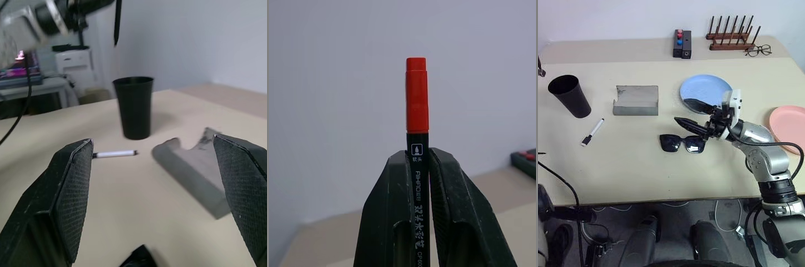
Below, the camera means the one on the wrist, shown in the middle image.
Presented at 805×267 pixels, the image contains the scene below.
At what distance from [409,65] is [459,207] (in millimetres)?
65

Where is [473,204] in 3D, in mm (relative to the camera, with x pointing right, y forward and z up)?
(21, 65, -21)

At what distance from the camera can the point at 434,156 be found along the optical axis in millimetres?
93

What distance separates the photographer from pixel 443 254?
0.065 meters

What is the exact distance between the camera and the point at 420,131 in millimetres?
97

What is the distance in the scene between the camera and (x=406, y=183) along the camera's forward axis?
0.073 m

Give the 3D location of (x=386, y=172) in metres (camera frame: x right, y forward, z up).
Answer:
(-0.006, 0.081, -0.015)

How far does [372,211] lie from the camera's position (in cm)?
6.5

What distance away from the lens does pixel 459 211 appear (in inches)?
2.43

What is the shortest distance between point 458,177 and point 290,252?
22.86 inches

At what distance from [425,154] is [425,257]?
45 mm

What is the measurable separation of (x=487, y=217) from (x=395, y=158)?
0.042 meters

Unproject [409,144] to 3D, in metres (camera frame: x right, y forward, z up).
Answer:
(0.003, 0.098, -0.005)

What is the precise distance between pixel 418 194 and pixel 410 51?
1.792ft

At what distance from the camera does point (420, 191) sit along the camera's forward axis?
96 millimetres

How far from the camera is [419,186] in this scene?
0.316 ft

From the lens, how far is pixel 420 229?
0.095m
